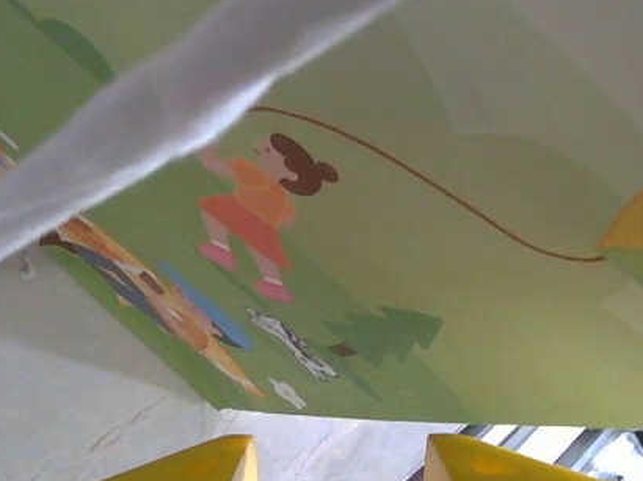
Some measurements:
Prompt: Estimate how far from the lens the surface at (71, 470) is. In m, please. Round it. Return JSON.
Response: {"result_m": 0.23}

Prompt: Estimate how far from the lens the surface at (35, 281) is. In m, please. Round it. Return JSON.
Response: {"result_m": 0.23}

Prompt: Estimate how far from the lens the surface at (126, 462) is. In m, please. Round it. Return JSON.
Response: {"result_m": 0.24}

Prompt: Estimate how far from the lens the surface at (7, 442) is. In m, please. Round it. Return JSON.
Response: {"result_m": 0.22}

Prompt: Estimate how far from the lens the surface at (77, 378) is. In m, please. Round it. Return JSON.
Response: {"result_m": 0.23}

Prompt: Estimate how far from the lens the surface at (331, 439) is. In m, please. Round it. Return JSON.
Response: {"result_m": 0.27}

